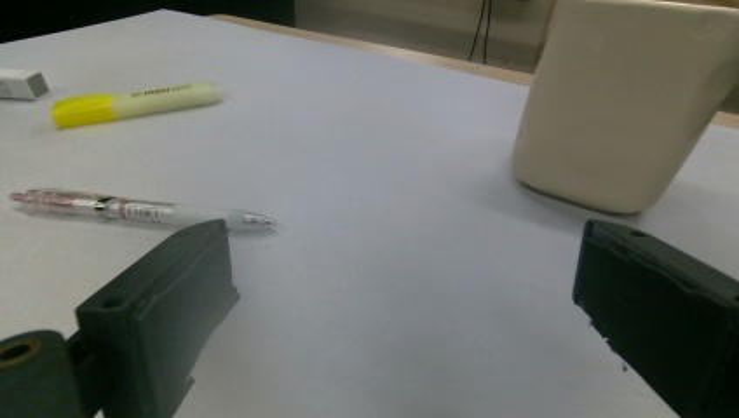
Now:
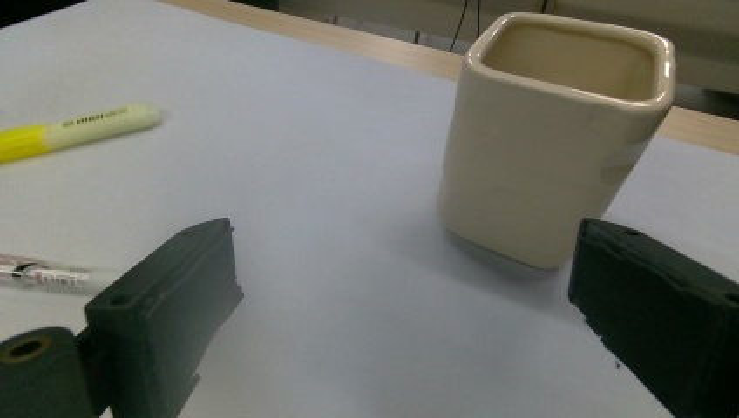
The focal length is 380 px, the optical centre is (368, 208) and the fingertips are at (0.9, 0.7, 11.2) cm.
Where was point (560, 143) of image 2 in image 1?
[660, 63]
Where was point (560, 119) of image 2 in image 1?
[663, 35]
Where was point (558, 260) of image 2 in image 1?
[639, 204]
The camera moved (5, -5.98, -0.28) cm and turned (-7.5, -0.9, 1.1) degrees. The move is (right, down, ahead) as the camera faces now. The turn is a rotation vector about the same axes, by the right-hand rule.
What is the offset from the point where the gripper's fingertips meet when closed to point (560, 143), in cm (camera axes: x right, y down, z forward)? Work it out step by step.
Match in image 1: (660, 63)
Lens distortion: small
Without the rotation = (660, 63) rotated by (7.5, 0.9, -1.1) degrees = (685, -6)
Parallax in y = -6 - 143 = -149 px
Pixels from centre = -6 - 208 = -214 px
Depth = (focal length · move down - pixels from centre · move ahead) / parallax = (380 · (-5.98) - (-214) · (-0.28)) / (-149) = (-2272.4 - 59.92) / (-149) = -2332.32 / (-149) = 15.7 cm
Right of the camera = (x - centre x) · depth / focal length = (560 - 368) · 15.7 / 380 = 7.9 cm
Down from the camera = (y - centre y) · depth / focal length = (143 - 208) · 15.7 / 380 = -2.7 cm
Offset = (right, down, depth) - fingertips = (7.9, -2.7, 15.7) - (0.9, 0.7, 11.2) = (7.0, -3.4, 4.5) cm
If I closed now, would that point be between the fingertips? no
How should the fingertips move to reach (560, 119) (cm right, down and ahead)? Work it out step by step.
Match in image 1: (663, 35)
Lens distortion: small
Without the rotation = (663, 35) rotated by (7.5, 0.9, -1.1) degrees = (691, -38)
Parallax in y = -38 - 119 = -157 px
Pixels from centre = -38 - 208 = -246 px
Depth = (focal length · move down - pixels from centre · move ahead) / parallax = (380 · (-5.98) - (-246) · (-0.28)) / (-157) = (-2272.4 - 68.88) / (-157) = -2341.28 / (-157) = 14.9 cm
Right of the camera = (x - centre x) · depth / focal length = (560 - 368) · 14.9 / 380 = 7.5 cm
Down from the camera = (y - centre y) · depth / focal length = (119 - 208) · 14.9 / 380 = -3.5 cm
Offset = (right, down, depth) - fingertips = (7.5, -3.5, 14.9) - (0.9, 0.7, 11.2) = (6.6, -4.2, 3.7) cm
If I closed now, would that point be between the fingertips? no
